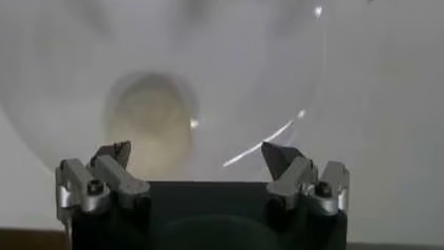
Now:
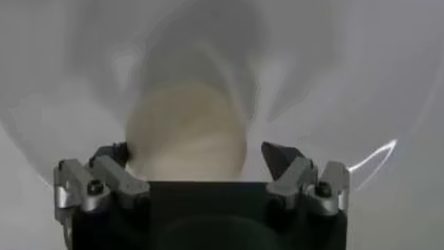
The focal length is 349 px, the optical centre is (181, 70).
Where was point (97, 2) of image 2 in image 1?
[78, 31]
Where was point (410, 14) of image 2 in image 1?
[303, 39]
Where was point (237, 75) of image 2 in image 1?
[182, 84]
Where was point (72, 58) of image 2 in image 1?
[60, 72]
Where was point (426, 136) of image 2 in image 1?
[321, 127]
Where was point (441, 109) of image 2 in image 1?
[330, 108]
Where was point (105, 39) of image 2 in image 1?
[84, 58]
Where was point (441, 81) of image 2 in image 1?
[329, 87]
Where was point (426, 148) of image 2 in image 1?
[321, 136]
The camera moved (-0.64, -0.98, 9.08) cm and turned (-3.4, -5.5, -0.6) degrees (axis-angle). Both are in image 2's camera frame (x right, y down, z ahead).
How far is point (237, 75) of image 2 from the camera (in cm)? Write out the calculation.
In image 1: (182, 84)
Lens distortion: small
Without the rotation = (182, 84) rotated by (3.4, 5.5, 0.6) degrees = (216, 63)
Parallax in x = 216 - 237 = -21 px
Pixels from centre = 216 - 181 = 35 px
Depth = (focal length * move right - pixels from centre * move ahead) / parallax = (349 * (-0.64) - 35 * 9.08) / (-21) = (-223.36 - 317.8) / (-21) = -541.16 / (-21) = 25.8 cm
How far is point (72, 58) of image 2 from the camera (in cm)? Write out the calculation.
In image 1: (60, 72)
Lens distortion: small
Without the rotation = (60, 72) rotated by (3.4, 5.5, 0.6) degrees = (96, 50)
Parallax in x = 96 - 72 = 24 px
Pixels from centre = 96 - 181 = -85 px
Depth = (focal length * move right - pixels from centre * move ahead) / parallax = (349 * (-0.64) - (-85) * 9.08) / 24 = (-223.36 - (-771.8)) / 24 = 548.44 / 24 = 22.9 cm
